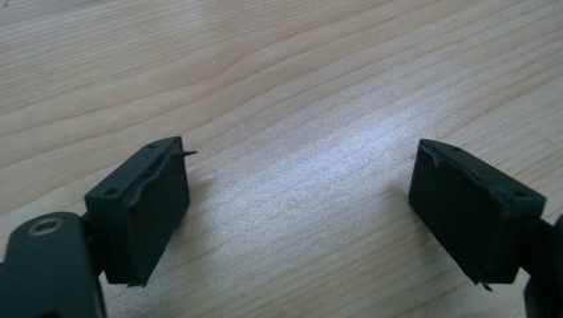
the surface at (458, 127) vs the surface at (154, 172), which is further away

The surface at (458, 127)

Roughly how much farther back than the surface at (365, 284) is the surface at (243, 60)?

Approx. 3.8 centimetres

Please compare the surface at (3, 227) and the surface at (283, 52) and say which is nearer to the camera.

The surface at (3, 227)

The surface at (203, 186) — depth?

Approx. 10.6 centimetres

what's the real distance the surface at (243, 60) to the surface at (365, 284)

Approx. 10.4 centimetres

